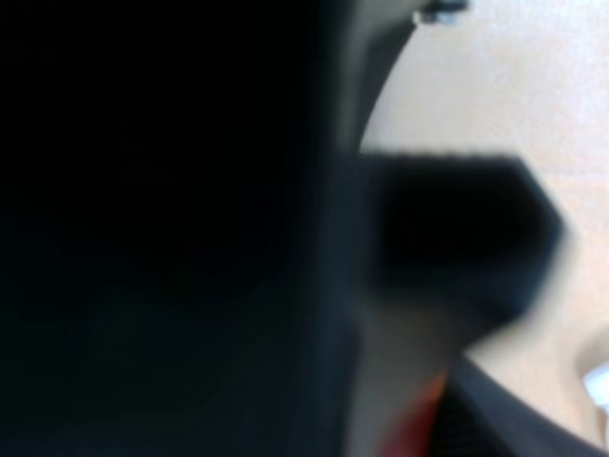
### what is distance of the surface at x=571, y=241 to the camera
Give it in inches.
14.6 inches

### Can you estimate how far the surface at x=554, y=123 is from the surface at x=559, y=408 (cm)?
17.9 centimeters

